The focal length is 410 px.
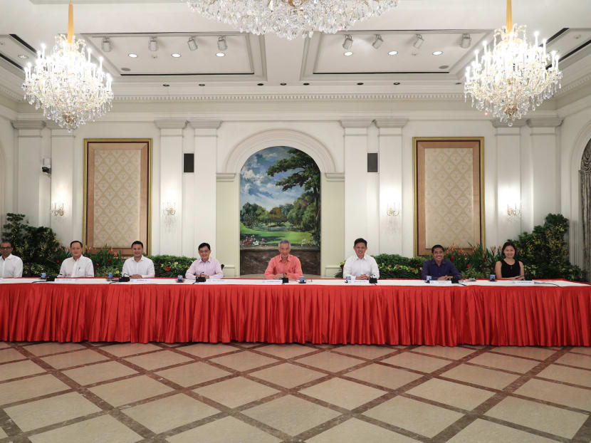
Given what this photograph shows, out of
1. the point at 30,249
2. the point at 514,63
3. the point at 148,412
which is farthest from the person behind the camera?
the point at 30,249

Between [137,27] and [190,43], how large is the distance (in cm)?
88

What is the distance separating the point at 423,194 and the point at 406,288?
490 centimetres

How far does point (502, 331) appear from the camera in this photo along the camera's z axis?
4.87m

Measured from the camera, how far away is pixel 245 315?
5004 millimetres

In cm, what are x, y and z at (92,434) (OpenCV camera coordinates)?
(-140, 146, 282)

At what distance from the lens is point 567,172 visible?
8.86 meters

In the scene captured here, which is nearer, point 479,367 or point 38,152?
point 479,367

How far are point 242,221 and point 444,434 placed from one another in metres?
8.34

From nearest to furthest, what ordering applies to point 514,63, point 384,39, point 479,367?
point 479,367 → point 514,63 → point 384,39

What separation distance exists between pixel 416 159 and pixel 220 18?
6582 mm

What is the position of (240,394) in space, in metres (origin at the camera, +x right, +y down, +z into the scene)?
(-0.47, 1.48, 3.51)

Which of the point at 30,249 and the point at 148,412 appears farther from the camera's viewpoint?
the point at 30,249

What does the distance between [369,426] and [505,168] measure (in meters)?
8.04

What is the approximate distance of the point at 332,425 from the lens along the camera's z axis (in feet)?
9.74

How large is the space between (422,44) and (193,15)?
3.95m

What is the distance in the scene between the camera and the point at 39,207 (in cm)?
934

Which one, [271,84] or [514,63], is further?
[271,84]

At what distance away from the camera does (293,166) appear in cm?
1066

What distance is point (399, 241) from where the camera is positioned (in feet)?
30.3

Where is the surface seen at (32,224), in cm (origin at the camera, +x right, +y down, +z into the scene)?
(-596, 7, 927)

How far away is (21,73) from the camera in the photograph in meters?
8.24

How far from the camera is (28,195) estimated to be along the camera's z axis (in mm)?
9344
